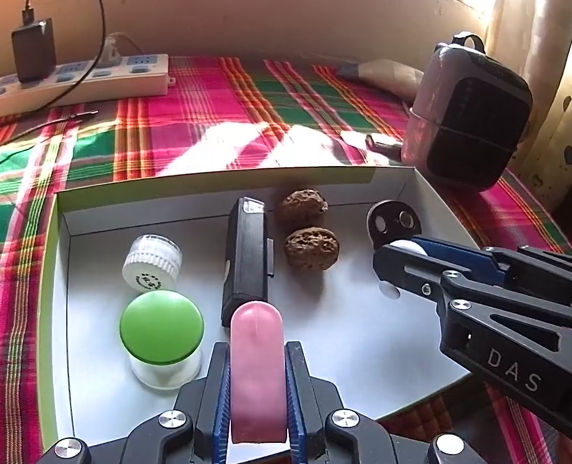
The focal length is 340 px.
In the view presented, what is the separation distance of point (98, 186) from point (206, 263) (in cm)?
7.3

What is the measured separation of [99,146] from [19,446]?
0.225 meters

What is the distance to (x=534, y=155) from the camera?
711 millimetres

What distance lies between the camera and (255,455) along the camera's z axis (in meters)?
0.119

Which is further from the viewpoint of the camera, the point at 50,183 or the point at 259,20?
the point at 259,20

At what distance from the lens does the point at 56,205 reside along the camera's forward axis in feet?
0.490

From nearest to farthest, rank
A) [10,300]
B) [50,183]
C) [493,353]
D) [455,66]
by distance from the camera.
[493,353] < [10,300] < [50,183] < [455,66]

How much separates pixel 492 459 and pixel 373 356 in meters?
0.100

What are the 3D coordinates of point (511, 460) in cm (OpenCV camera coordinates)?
(13.8, 12.8, 13.5)

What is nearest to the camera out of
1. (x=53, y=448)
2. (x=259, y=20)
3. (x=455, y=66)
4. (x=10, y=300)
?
(x=53, y=448)

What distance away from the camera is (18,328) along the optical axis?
131 mm

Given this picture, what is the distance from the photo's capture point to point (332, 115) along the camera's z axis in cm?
36.2

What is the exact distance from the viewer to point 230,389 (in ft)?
0.311

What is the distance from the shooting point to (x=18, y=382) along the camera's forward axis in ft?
0.366

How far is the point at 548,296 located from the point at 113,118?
13.47 inches

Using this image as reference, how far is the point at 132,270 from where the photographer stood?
0.488 ft

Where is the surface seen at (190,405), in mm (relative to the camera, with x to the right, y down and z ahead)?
(-25, 46, 79)

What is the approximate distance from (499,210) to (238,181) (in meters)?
0.283

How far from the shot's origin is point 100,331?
0.141 meters

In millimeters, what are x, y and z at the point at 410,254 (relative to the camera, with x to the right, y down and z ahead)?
(58, 9, 152)

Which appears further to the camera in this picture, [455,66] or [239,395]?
[455,66]

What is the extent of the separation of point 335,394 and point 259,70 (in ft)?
1.404
